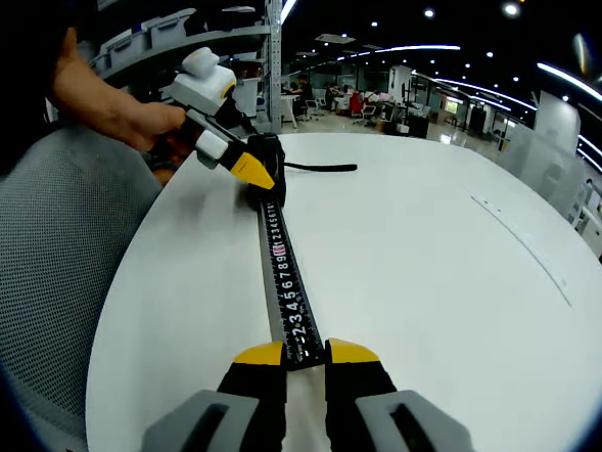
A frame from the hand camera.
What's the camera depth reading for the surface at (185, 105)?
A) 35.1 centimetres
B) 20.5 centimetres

B

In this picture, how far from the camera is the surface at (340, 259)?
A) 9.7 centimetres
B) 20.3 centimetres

B

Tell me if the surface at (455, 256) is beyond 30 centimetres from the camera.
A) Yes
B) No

B

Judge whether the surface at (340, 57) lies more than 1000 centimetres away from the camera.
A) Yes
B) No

B

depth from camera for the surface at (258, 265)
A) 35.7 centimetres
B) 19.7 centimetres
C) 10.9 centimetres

B

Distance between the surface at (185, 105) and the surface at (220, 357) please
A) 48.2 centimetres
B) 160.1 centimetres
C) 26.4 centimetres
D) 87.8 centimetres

C

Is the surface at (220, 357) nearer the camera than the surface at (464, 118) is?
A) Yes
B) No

A

